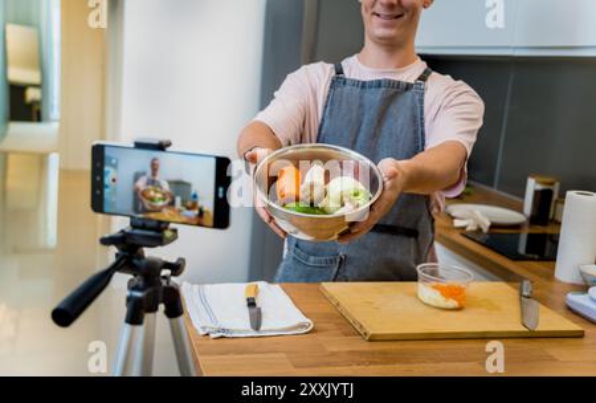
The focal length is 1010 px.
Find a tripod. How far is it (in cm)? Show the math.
Location: (138, 297)
Opposite edges: (131, 219), (145, 374)
Size in pixels = sqrt((145 - 131)**2 + (374 - 219)**2) = 156 px
Physical size ~ 23.5 cm
Distance from the camera = focal length * physical size / size in pixels = 1010 * 23.5 / 156 = 152.1 cm
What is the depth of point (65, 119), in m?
1.59
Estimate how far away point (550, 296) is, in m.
1.85
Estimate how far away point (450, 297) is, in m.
1.69
